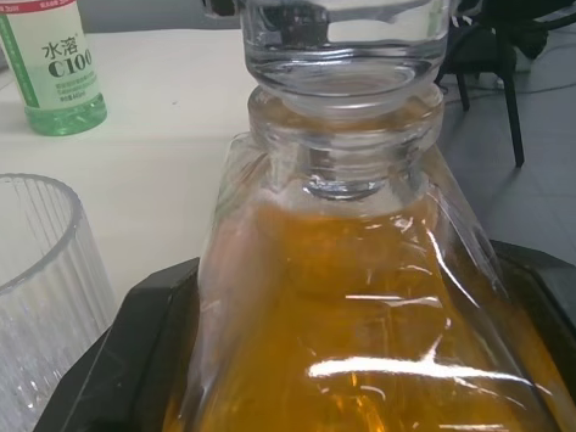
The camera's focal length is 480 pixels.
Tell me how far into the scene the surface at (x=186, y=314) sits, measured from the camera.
Around 2.8in.

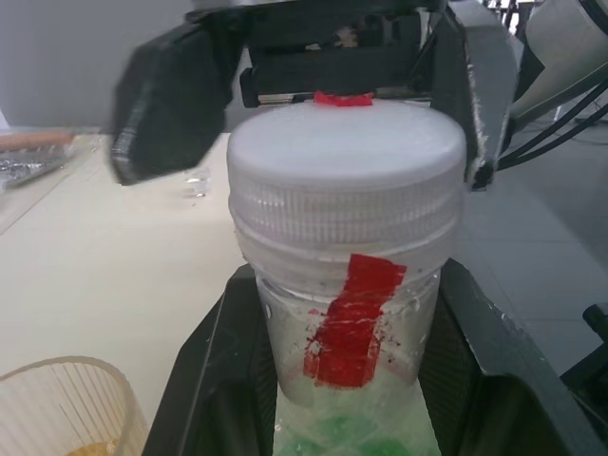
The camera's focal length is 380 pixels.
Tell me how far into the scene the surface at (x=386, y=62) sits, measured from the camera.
Around 4.4in.

